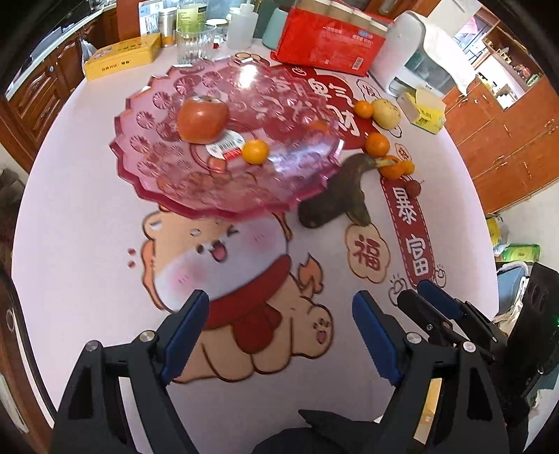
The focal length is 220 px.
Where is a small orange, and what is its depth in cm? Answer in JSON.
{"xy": [255, 151], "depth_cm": 24.9}
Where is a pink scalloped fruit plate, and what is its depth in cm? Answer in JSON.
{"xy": [164, 195], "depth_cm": 16.4}
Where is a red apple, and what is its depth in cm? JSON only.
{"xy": [202, 119], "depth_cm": 21.6}
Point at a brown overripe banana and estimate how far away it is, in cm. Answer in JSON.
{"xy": [356, 188], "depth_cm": 27.2}
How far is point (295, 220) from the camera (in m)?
0.265
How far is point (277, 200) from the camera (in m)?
0.189
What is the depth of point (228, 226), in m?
0.240
